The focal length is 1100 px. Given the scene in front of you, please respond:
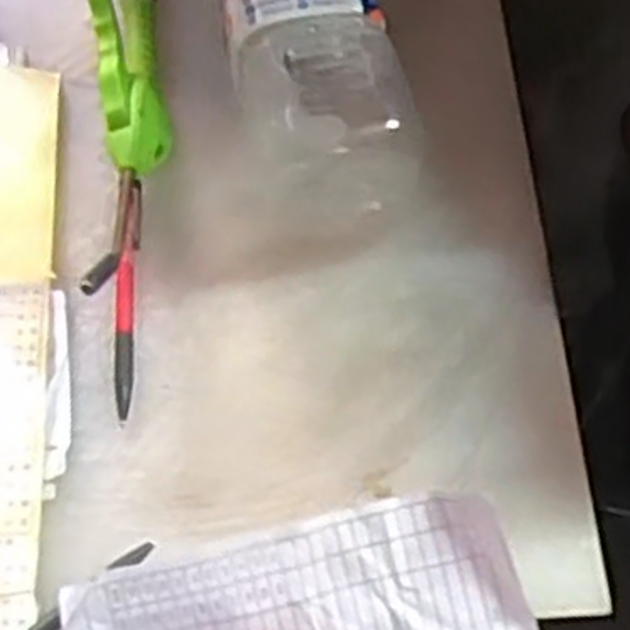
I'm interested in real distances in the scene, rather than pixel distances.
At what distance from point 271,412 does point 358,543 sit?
82 mm

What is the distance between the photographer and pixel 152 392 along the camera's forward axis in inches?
21.09

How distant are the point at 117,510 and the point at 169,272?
0.418 ft

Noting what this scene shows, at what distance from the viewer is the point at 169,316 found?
55.4cm

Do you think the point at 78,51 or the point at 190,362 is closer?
the point at 190,362

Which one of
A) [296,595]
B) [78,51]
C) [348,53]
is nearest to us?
[296,595]

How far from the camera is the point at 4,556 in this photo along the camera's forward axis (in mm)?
487

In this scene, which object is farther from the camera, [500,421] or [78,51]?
[78,51]

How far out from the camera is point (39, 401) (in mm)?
520

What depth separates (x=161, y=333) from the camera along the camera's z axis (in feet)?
1.800

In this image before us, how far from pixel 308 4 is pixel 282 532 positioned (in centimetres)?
25.9

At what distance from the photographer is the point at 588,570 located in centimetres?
50.8

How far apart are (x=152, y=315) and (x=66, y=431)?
74 millimetres

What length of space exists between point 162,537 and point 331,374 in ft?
0.382

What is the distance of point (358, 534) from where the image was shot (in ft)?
1.619

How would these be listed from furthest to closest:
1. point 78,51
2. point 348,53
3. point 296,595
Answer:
1. point 78,51
2. point 348,53
3. point 296,595

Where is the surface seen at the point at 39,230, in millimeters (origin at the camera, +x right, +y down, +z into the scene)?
(-141, -43, 560)

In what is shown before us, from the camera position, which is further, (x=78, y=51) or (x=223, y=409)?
(x=78, y=51)

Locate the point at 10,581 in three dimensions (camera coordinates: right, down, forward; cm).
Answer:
(-13.5, 11.8, 48.3)

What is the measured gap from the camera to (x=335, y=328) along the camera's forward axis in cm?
55.8

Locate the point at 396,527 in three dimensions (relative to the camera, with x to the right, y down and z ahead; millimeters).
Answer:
(37, 96, 494)

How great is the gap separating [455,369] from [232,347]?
11.2 centimetres

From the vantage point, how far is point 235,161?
0.591 m
